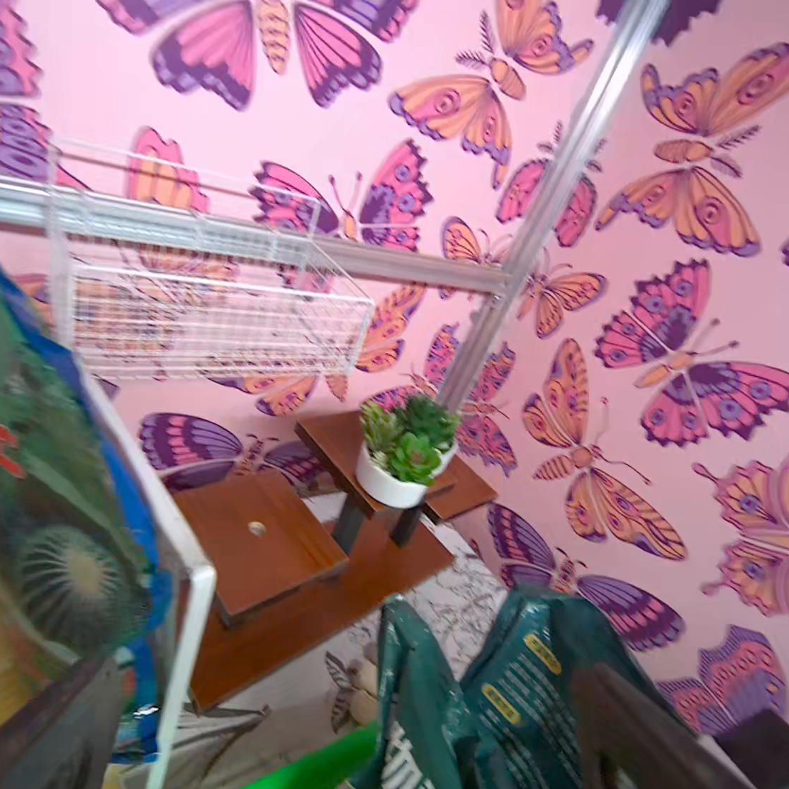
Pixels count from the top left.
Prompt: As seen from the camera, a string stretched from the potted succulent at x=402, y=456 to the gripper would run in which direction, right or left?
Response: left

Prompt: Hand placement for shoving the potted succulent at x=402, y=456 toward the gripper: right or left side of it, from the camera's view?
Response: right

